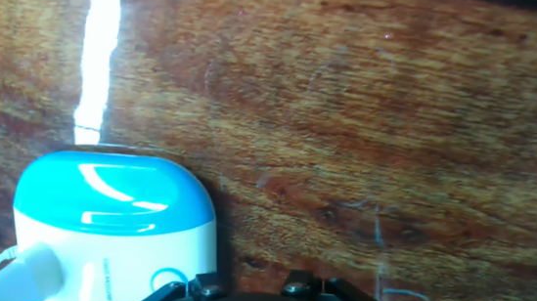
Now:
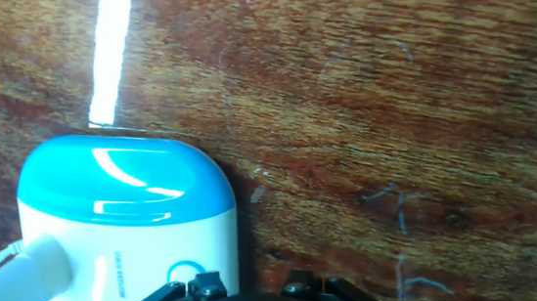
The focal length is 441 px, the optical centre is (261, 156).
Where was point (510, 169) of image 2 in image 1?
[457, 191]
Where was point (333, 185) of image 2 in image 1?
[302, 201]
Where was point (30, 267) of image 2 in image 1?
[26, 272]
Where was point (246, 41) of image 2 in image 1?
[226, 72]
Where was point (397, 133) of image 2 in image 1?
[359, 157]
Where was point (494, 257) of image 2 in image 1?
[445, 268]
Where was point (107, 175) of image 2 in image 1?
[94, 189]
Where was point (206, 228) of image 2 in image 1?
[188, 238]
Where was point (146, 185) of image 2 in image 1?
[132, 199]
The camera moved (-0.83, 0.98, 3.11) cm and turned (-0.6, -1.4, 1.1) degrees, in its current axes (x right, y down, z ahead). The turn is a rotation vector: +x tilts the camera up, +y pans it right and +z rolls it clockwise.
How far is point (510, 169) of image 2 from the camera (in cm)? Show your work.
Match in image 1: (457, 191)
Lens distortion: small
Without the rotation = (457, 191) rotated by (0.6, 1.4, -1.1) degrees = (470, 183)
Disparity in x = 470 − 510 = -40 px
Pixels from centre = 470 − 261 = 209 px
Depth = (focal length × move right − pixels from centre × move ahead) / disparity = (441 × (-0.83) − 209 × 3.11) / (-40) = (-366.03 − 649.99) / (-40) = -1016.02 / (-40) = 25.4 cm
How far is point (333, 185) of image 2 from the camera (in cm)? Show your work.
Match in image 1: (302, 201)
Lens distortion: small
Without the rotation = (302, 201) rotated by (0.6, 1.4, -1.1) degrees = (314, 196)
Disparity in x = 314 − 333 = -19 px
Pixels from centre = 314 − 261 = 53 px
Depth = (focal length × move right − pixels from centre × move ahead) / disparity = (441 × (-0.83) − 53 × 3.11) / (-19) = (-366.03 − 164.83) / (-19) = -530.86 / (-19) = 27.9 cm
